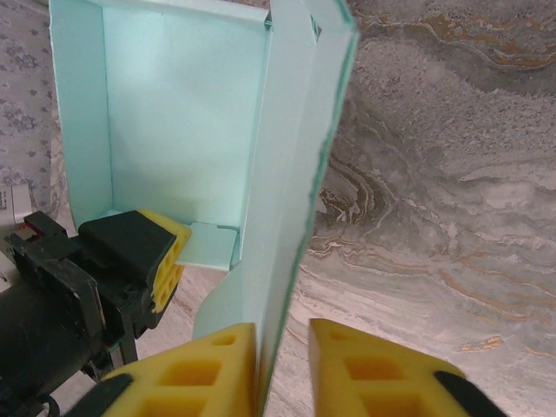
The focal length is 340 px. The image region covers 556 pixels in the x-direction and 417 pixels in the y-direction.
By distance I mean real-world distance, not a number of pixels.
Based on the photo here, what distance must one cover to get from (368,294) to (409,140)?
0.115 meters

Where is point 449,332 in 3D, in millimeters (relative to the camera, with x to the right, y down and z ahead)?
(110, 80, 218)

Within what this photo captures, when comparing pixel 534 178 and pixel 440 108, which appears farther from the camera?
pixel 440 108

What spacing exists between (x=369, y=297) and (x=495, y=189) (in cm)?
11.0

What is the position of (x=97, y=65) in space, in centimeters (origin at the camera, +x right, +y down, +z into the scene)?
(-11.0, -8.7, 20.4)

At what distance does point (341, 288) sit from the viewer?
26.3cm

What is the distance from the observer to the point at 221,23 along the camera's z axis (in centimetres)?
19.1

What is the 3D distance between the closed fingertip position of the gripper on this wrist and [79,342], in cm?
12.8

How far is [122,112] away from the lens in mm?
223

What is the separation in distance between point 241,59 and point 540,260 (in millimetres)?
208

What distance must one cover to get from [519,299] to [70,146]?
282mm

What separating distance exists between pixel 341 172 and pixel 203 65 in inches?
5.01

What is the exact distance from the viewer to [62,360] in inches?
6.30

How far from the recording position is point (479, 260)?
20.9cm

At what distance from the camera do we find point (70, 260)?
16.4cm

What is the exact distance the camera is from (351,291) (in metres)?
0.258

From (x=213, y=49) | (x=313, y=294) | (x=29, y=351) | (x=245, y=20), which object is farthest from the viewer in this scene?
(x=313, y=294)

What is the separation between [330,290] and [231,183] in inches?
4.50

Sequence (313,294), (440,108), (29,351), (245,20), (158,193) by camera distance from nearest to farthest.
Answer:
(29,351) < (245,20) < (440,108) < (158,193) < (313,294)

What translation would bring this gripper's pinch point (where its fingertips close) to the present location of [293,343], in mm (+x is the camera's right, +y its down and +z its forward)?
(11, 79, 194)

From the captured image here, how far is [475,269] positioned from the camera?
0.211 m

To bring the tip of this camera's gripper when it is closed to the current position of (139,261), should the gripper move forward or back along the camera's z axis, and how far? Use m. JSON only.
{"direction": "forward", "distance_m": 0.099}

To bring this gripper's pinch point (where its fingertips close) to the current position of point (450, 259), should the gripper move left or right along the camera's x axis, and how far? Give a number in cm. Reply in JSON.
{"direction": "right", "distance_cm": 11.0}

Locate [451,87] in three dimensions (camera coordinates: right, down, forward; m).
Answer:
(0.114, -0.080, 0.222)

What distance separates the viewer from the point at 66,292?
151mm

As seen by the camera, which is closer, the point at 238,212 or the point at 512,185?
the point at 512,185
